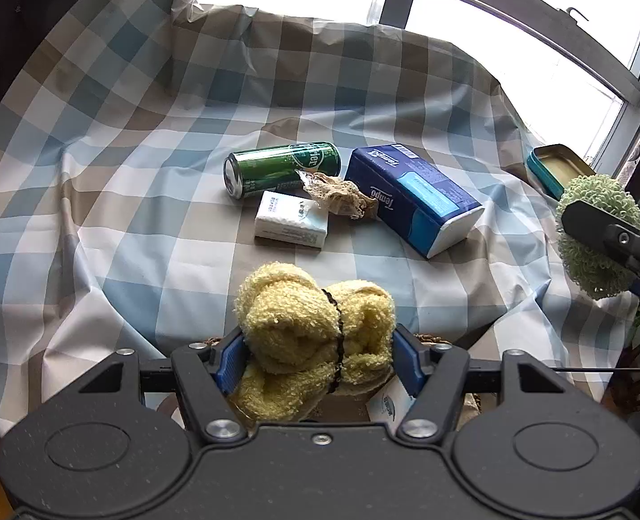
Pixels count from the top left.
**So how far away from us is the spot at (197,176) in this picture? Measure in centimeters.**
40 cm

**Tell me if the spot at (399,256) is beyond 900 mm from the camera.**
no

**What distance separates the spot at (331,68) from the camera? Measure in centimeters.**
57 cm

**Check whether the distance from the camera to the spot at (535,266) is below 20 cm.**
no

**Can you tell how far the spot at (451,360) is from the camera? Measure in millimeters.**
90 mm

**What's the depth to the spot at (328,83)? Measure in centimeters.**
59 cm

